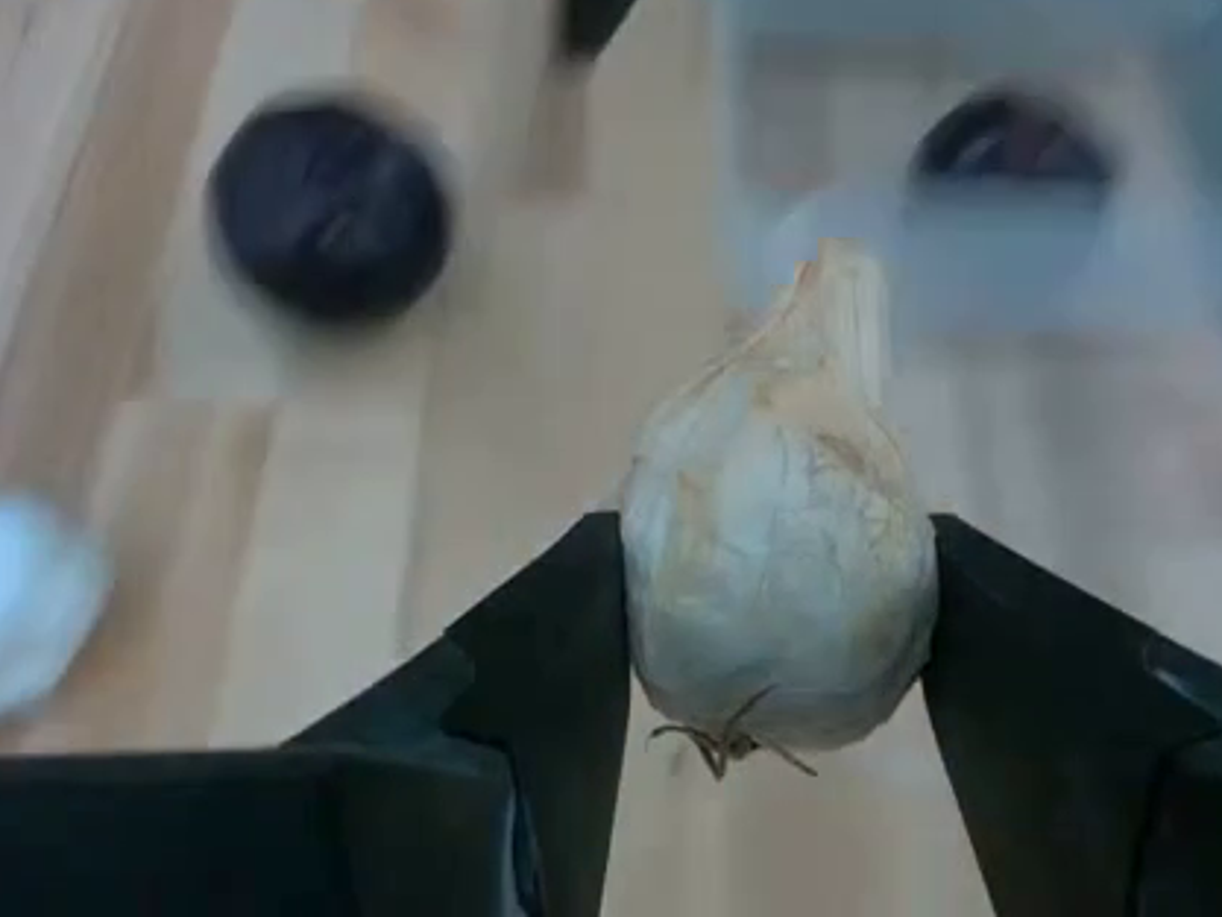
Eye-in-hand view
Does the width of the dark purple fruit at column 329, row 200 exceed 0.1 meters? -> no
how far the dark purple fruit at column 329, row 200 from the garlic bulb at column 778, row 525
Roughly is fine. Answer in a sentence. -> The distance separating the dark purple fruit at column 329, row 200 and the garlic bulb at column 778, row 525 is roughly 0.20 meters.
